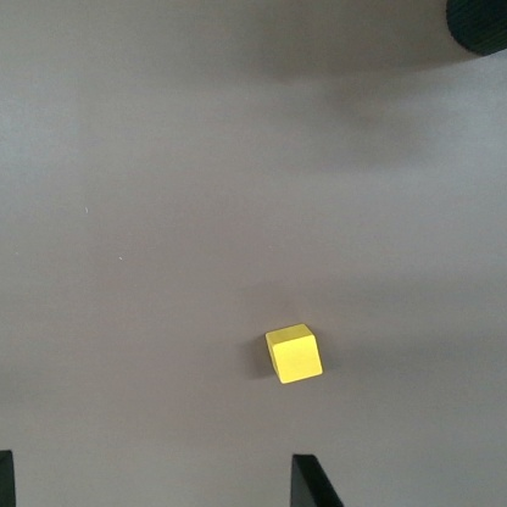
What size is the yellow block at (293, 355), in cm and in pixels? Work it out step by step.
True span ≈ 6.0 cm
Edge pixels: (287, 328), (300, 379)
Span in pixels = √((300 - 287)² + (379 - 328)²) = 53 px
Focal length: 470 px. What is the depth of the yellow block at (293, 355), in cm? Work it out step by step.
Distance from the camera = focal length · true span / span in pixels = 470 · 6.0 / 53 = 53.2 cm
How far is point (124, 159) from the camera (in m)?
0.529
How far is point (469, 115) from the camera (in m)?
0.516
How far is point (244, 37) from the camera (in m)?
0.500
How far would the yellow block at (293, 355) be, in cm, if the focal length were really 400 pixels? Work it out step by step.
Distance from the camera = focal length · true span / span in pixels = 400 · 6.0 / 53 = 45.3 cm
